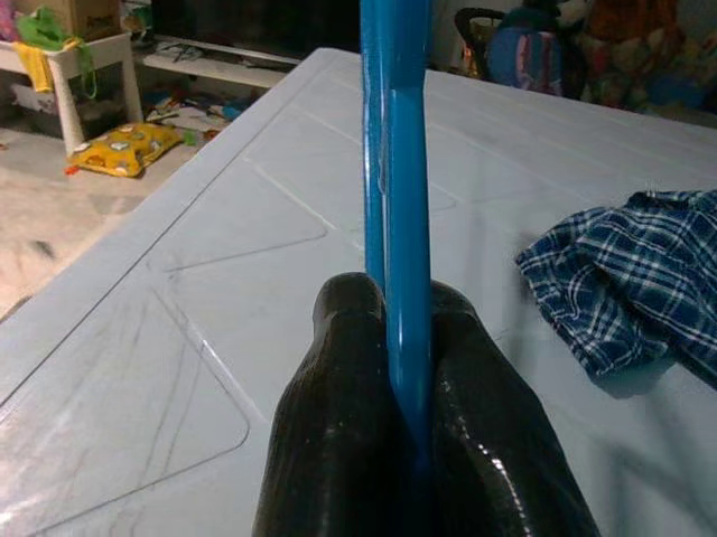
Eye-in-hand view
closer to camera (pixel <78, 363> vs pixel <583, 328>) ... Pixel <78, 363>
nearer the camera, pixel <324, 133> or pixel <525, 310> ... Pixel <525, 310>
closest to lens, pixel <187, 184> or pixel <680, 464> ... Pixel <680, 464>
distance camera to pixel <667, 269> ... 245 millimeters
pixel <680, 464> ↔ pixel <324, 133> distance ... 412 millimeters
